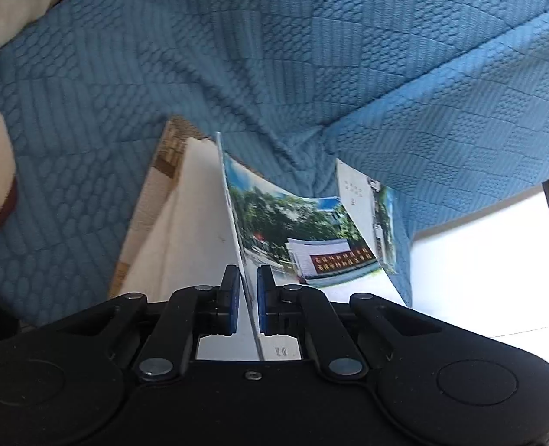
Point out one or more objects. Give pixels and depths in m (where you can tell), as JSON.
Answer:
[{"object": "open notebook", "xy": [297, 233]}, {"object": "brown board-like back leaf", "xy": [163, 168], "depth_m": 0.250}]

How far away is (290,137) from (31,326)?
13.26 inches

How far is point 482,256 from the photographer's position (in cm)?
64.4

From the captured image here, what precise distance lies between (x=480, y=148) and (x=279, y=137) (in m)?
0.354

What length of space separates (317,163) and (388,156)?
0.483 feet

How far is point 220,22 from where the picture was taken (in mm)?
331

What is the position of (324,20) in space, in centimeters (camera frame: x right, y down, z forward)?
(6.5, -24.3, 33.5)

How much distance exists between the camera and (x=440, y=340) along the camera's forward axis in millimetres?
68

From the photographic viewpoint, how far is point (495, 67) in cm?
31.8

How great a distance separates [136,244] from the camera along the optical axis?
0.728 feet

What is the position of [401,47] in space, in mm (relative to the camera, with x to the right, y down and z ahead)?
(168, -221, 353)

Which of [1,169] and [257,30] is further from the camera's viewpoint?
[257,30]

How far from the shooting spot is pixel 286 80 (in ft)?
1.293

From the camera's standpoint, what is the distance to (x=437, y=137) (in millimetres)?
453

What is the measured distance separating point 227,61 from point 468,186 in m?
0.493

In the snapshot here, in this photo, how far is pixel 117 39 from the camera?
0.239 m

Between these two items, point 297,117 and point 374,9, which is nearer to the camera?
point 374,9
